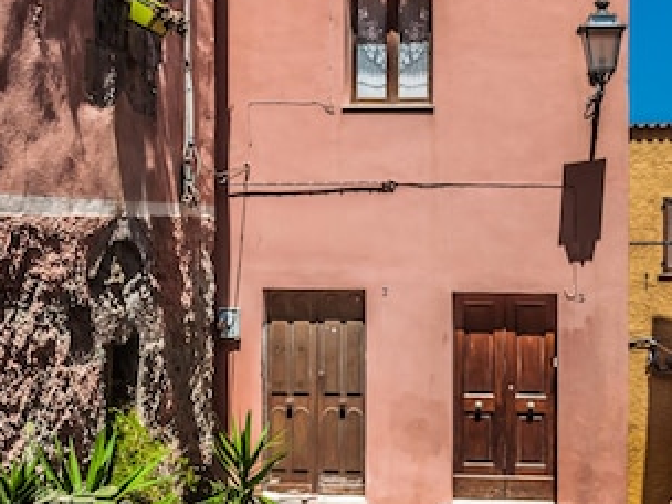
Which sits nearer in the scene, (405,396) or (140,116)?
(140,116)

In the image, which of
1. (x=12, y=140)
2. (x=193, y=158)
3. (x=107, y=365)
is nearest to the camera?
(x=12, y=140)

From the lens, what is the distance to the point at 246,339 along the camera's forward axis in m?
9.19

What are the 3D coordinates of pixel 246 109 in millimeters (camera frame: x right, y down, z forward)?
(-847, -1362, 9159)

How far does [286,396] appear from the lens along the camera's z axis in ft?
30.1

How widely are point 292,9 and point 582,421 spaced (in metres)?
4.67

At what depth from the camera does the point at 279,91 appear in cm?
910

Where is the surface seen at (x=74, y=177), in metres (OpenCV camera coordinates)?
(-1.64, -0.47, 6.12)

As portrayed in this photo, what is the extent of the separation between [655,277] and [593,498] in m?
8.60

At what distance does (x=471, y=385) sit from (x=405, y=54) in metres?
3.18

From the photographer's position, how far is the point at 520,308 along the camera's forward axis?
8836 mm

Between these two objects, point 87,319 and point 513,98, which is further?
point 513,98

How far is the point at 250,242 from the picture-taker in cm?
920

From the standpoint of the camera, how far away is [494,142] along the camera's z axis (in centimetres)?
876

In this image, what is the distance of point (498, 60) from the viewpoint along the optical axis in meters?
8.73

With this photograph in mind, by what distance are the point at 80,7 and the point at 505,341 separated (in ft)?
15.8

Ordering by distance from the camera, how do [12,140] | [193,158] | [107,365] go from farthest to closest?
[193,158] → [107,365] → [12,140]

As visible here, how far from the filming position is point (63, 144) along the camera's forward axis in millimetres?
5973

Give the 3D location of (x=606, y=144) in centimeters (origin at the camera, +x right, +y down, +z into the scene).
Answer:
(247, -98, 855)

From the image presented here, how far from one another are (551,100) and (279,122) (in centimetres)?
256

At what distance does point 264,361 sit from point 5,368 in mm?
4004

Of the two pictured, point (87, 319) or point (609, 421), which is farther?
point (609, 421)

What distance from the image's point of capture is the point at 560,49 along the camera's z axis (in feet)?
28.3
